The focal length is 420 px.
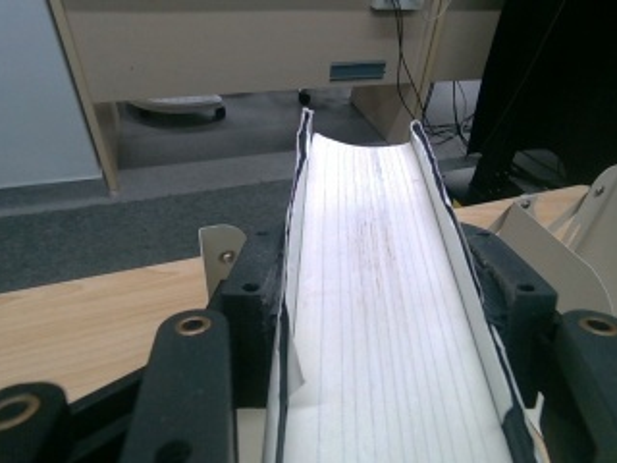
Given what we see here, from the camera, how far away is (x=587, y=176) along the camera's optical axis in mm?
1461

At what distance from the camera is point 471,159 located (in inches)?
75.64

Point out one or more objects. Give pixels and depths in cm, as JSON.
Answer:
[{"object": "book", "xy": [378, 290], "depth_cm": 9.2}]

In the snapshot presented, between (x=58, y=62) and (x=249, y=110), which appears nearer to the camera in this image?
(x=58, y=62)

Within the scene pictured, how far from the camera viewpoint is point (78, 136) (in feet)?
4.542

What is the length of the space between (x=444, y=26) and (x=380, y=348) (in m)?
1.706

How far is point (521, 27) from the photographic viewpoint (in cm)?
129.1

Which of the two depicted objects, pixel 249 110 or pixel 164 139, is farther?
pixel 249 110

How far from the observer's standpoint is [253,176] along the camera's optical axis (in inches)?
66.07

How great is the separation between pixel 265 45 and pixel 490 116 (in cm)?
84.4

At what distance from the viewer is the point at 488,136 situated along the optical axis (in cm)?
154.9

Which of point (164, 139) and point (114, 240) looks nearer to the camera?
point (114, 240)

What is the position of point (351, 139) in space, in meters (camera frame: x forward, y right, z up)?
(1.948, 0.204, 0.427)

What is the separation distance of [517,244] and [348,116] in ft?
6.371

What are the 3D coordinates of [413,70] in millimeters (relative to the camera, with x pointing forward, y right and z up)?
(1593, 405, 620)

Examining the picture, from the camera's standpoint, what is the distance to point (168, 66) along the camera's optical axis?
1327 millimetres

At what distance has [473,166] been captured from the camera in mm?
1876

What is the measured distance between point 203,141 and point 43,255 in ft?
2.644
